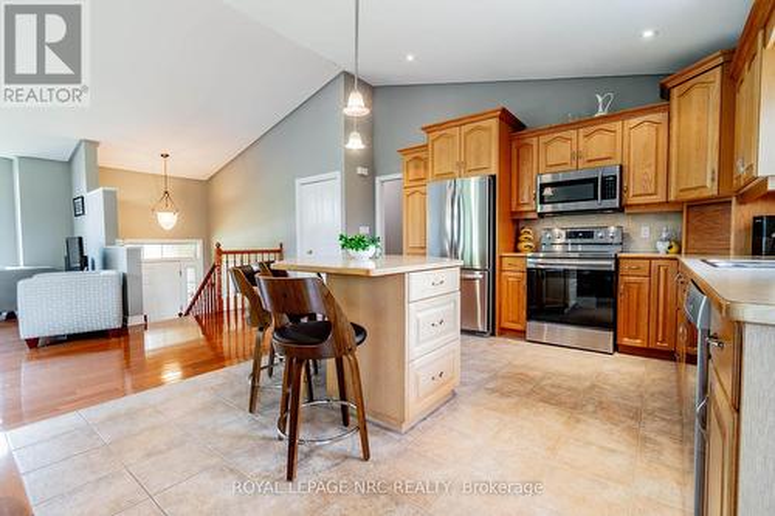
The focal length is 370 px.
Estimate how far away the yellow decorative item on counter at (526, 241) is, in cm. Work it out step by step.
Edge pixels: (525, 226), (525, 253)
True size ≈ 29.3 cm
Size in the image = 253 − 226 = 27 px
Depth = focal length × true size / size in the image = 370 × 29.3 / 27 = 401.5 cm
